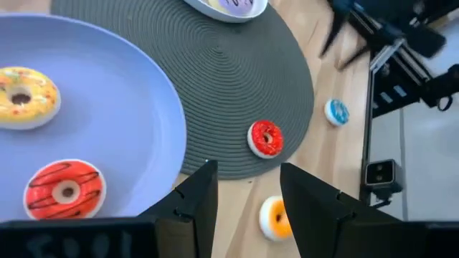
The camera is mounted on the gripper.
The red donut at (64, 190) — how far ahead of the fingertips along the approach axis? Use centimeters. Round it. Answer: 6 cm
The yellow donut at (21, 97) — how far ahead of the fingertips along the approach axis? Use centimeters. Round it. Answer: 8 cm
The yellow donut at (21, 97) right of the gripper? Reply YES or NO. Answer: NO
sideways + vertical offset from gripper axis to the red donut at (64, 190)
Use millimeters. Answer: 140 mm to the left; 49 mm down
